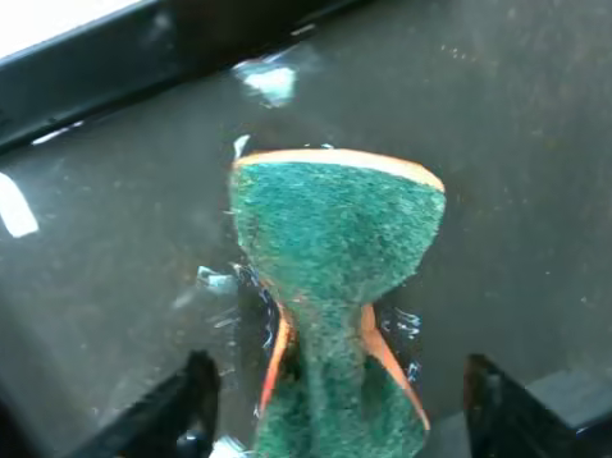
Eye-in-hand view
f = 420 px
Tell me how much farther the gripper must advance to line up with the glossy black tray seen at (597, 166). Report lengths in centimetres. The approach-axis offset between the TCP and the glossy black tray seen at (597, 166) is 6.3 cm.
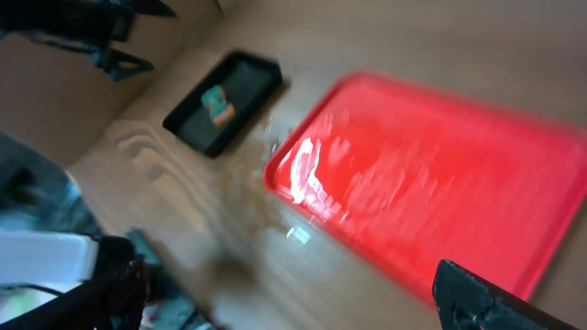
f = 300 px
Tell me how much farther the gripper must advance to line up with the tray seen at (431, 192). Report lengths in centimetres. The approach-axis offset between the TCP and the tray seen at (431, 192) is 31.1 cm.
